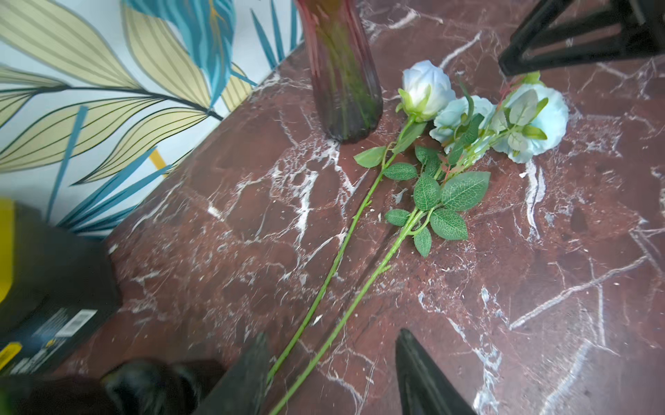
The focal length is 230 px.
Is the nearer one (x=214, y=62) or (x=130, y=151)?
(x=130, y=151)

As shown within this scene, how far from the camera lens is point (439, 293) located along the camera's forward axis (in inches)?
10.19

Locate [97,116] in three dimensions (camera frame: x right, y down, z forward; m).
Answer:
(-0.387, -0.140, 0.384)

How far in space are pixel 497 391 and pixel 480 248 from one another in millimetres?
128

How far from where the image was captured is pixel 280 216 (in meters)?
0.36

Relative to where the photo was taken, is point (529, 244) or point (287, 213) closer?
point (529, 244)

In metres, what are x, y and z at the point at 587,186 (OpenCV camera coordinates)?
(0.293, -0.022, 0.266)

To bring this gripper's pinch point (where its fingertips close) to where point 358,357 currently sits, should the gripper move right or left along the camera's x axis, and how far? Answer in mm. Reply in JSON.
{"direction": "right", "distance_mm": 28}

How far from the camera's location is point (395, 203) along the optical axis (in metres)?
0.32

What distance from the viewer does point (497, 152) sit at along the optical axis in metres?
0.31

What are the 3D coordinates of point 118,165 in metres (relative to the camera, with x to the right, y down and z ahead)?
(-0.395, -0.072, 0.431)

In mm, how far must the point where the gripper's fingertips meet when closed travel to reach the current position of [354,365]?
192

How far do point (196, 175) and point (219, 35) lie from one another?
0.26 meters

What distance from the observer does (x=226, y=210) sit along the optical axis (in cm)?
39.0

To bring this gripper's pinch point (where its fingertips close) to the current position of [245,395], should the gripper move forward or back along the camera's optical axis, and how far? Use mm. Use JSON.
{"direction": "back", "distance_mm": 25}

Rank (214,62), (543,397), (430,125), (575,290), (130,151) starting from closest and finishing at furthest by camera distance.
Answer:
(543,397), (575,290), (430,125), (130,151), (214,62)

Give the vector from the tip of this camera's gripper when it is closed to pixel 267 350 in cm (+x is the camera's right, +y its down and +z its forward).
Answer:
(-2.6, 0.3, -0.2)

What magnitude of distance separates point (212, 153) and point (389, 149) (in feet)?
1.14

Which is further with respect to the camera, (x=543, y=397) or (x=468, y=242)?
(x=468, y=242)

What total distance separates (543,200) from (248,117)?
0.50 meters

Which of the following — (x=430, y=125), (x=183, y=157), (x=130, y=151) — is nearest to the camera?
(x=430, y=125)

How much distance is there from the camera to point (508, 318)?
0.23m

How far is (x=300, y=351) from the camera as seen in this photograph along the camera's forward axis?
27.0 centimetres

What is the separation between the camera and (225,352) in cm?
29.1

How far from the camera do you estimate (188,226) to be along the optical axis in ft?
1.30

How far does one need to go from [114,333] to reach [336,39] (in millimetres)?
488

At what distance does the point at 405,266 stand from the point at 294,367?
6.59 inches
